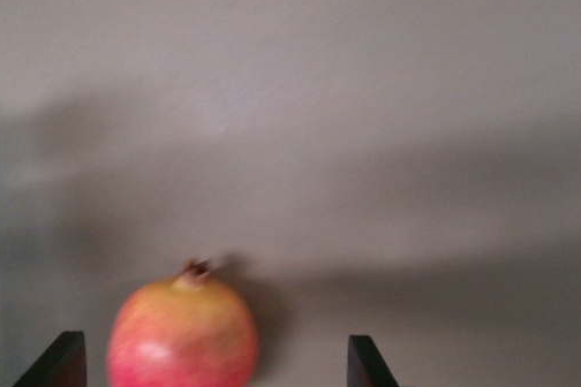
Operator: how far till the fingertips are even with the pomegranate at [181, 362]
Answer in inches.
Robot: About 1.5 inches
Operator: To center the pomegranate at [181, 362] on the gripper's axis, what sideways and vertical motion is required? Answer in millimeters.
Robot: 20 millimeters left / 27 millimeters down
